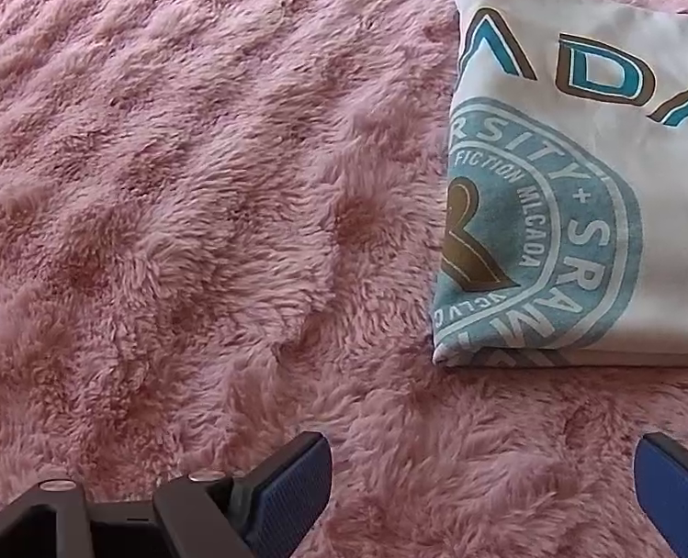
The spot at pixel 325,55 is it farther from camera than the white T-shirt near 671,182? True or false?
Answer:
true
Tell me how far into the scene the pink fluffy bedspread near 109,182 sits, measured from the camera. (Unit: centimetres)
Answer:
39.6 cm
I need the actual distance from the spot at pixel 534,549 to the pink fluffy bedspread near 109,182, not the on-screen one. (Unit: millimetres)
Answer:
308 mm
